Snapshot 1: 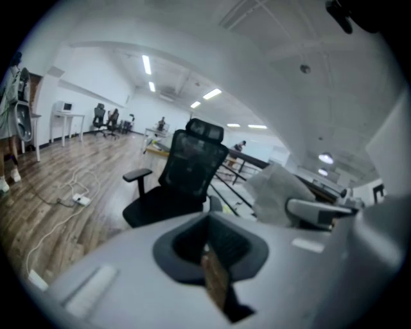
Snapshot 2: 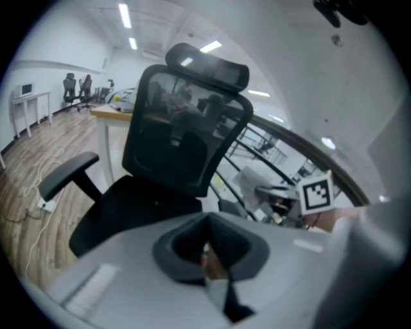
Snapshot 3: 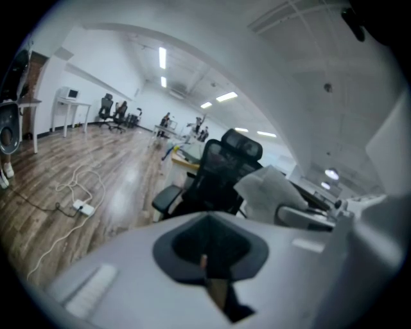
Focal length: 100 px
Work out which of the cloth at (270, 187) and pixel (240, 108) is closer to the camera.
The cloth at (270, 187).
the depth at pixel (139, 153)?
2.14 m.
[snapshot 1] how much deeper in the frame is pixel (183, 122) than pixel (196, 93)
1.22 m.
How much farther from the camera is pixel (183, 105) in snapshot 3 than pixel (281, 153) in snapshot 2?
1.55 m.
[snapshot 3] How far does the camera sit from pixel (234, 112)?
4.52 m.
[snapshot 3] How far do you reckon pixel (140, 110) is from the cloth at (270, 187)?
6.39 m.
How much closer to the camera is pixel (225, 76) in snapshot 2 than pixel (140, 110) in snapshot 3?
4.03 m.
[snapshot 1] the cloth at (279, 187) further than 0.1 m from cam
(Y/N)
Y.
